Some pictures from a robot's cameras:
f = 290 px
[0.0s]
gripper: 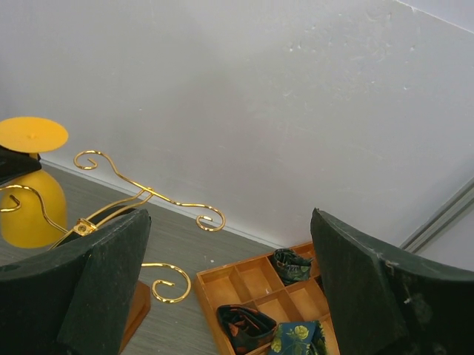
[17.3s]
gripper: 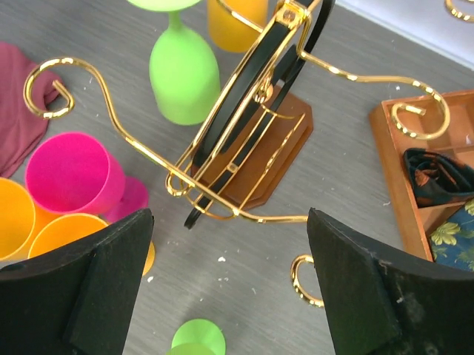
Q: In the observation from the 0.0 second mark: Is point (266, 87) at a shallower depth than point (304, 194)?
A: Yes
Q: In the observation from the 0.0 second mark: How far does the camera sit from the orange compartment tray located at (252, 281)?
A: 25.9 inches
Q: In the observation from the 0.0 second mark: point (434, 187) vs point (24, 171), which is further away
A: Point (434, 187)
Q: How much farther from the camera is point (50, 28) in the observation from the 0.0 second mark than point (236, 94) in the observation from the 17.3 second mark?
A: 15.1 inches
